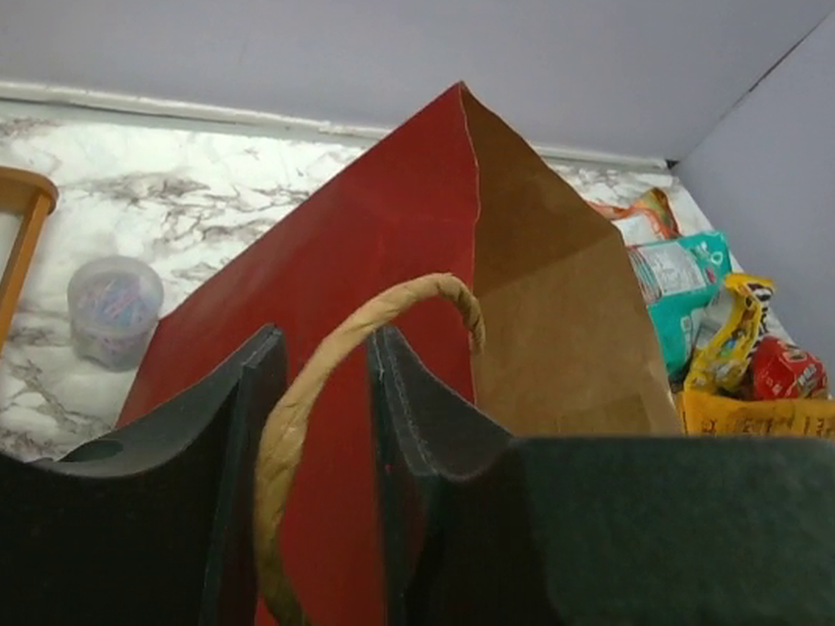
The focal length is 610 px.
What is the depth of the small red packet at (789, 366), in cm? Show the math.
True size ≈ 4.7 cm
Opposite edges: (789, 344), (789, 397)
Size in pixels = 397 − 344 = 53 px
Depth = focal length × true size / size in pixels = 610 × 4.7 / 53 = 54.1 cm
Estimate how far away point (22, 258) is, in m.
0.416
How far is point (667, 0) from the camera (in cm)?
64.4
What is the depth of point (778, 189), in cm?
77.5
